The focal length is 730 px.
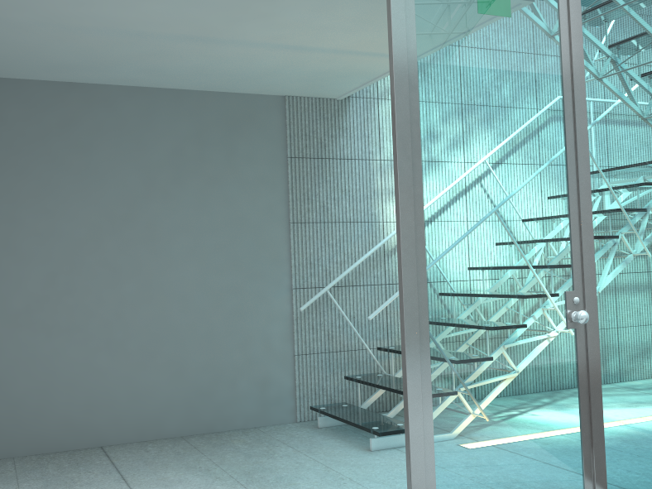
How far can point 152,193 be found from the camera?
4.14 m

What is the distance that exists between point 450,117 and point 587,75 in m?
0.68

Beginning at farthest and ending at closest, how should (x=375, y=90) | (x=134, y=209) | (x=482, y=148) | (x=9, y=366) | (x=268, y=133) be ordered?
(x=375, y=90) → (x=268, y=133) → (x=134, y=209) → (x=9, y=366) → (x=482, y=148)

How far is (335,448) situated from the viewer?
12.5ft

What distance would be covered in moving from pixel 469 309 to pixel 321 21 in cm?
143

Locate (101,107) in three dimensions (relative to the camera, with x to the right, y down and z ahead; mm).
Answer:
(-1256, -763, 4042)

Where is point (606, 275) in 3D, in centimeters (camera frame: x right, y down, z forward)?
(110, 12, 292)

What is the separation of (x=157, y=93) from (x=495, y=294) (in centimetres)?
242

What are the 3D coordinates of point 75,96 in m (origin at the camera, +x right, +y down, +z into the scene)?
(-1.38, -0.82, 3.99)

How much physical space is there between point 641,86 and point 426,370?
59.7 inches

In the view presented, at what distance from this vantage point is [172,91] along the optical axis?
13.9ft

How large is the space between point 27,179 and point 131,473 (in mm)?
1638

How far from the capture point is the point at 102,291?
4.00 metres

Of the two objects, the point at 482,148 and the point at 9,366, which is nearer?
the point at 482,148

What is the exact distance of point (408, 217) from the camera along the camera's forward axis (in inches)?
99.7

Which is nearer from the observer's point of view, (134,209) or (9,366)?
(9,366)

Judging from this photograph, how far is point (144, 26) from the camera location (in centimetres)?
315

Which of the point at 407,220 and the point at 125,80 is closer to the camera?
the point at 407,220

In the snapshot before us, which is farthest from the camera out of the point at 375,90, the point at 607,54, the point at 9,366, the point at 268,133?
the point at 375,90

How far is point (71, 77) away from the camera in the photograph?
388 centimetres

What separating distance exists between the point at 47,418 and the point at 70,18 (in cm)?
209

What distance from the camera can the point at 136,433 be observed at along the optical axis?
13.3 feet

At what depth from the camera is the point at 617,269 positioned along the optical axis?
9.65ft
